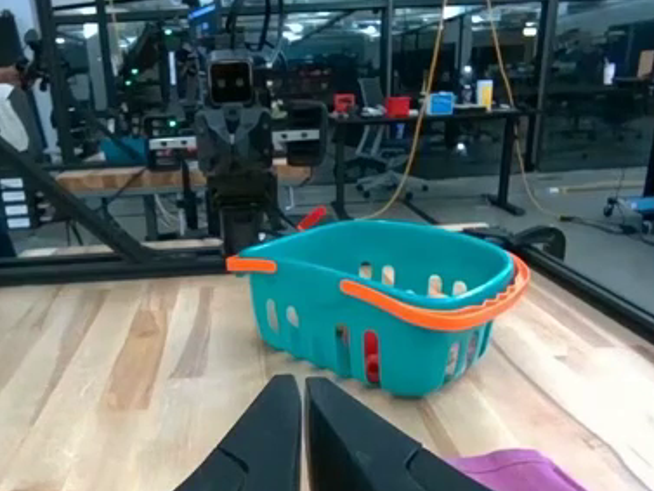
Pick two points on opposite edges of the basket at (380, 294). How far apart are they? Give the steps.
Actual size: about 22.7 cm
Opposite edges: (243, 252), (490, 334)
Size in the image = sqrt((490 - 243)^2 + (334 - 252)^2) = 260 px
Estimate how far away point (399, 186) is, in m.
4.908
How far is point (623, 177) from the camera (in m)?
4.776
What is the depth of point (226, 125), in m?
0.550
